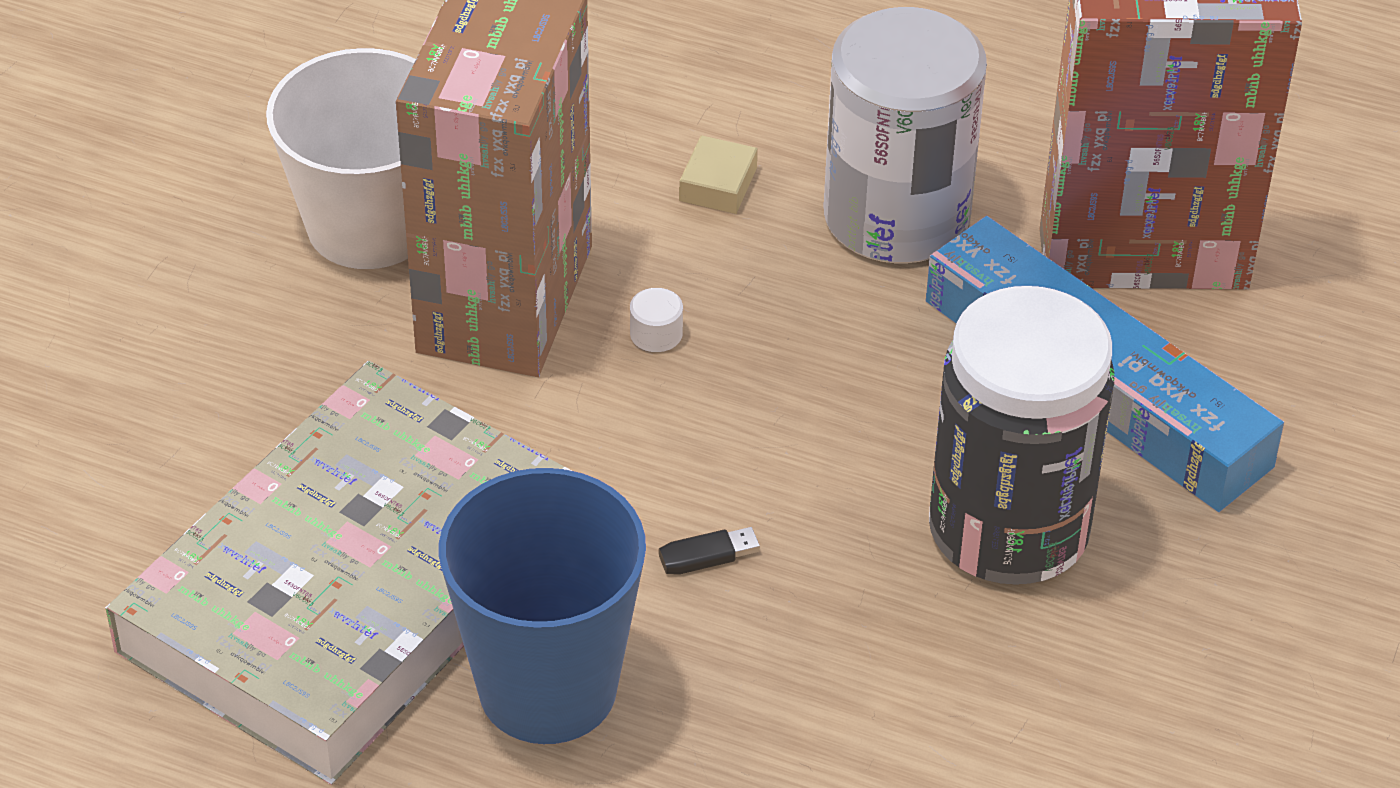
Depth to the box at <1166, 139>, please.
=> Roughly 4.9 ft.
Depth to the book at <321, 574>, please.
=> Roughly 4.6 ft.
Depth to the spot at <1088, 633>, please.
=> Roughly 4.7 ft.
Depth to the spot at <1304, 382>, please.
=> Roughly 5.0 ft.
